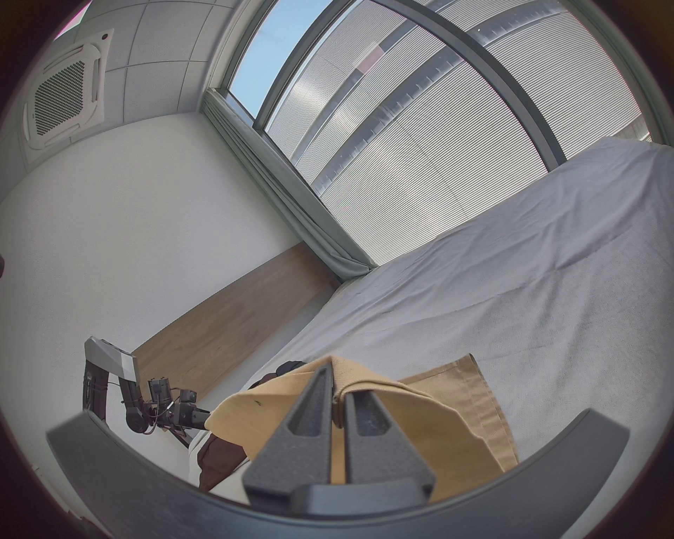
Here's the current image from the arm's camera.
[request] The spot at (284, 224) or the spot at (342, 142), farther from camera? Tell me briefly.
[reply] The more distant is the spot at (284, 224).
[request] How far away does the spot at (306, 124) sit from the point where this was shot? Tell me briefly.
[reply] The spot at (306, 124) sits about 115.2 centimeters away.
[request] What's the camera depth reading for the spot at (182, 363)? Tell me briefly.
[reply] Estimated at 66.6 centimeters.
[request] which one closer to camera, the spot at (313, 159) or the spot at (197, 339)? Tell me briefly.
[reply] It looks like the spot at (197, 339) is nearer.
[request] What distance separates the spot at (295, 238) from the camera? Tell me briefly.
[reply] It's about 145.2 centimeters away.
